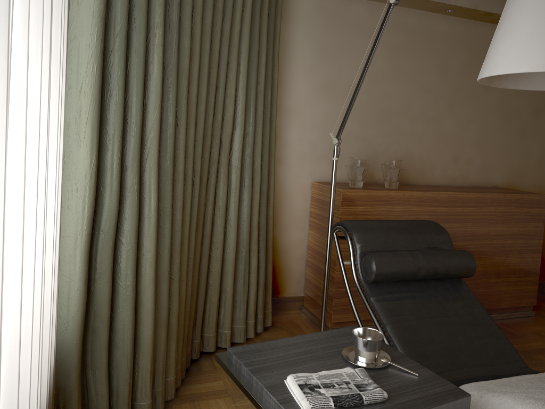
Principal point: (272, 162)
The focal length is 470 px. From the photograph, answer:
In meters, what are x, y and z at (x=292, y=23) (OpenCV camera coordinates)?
(0.13, -0.91, 3.08)

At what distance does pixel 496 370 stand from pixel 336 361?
85 cm

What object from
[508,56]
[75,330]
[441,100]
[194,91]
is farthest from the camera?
[441,100]

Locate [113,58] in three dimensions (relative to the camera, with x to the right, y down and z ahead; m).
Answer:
(-0.54, -0.35, 1.60)

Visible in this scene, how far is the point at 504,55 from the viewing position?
1.37m

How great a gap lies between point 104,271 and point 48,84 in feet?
3.05

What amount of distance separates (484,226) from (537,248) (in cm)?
54

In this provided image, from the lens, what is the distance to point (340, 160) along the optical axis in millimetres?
3278

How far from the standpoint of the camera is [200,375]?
2.30 meters

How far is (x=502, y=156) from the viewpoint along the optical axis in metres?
3.79

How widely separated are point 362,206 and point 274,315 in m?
0.96

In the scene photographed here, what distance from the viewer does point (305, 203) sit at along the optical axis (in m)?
3.21

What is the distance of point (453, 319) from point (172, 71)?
159 cm

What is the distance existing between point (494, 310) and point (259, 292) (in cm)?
176

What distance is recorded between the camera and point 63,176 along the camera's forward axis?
5.07 feet

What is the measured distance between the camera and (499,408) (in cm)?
135

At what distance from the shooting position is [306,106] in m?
3.16

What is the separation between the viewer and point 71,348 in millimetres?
1573

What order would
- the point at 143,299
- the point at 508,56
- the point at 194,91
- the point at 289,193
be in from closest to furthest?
the point at 508,56 < the point at 143,299 < the point at 194,91 < the point at 289,193

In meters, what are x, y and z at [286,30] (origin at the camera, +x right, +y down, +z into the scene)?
(0.09, -0.86, 3.07)

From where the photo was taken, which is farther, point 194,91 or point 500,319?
point 500,319

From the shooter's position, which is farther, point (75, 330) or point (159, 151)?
point (159, 151)

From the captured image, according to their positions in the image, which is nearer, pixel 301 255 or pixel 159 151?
pixel 159 151
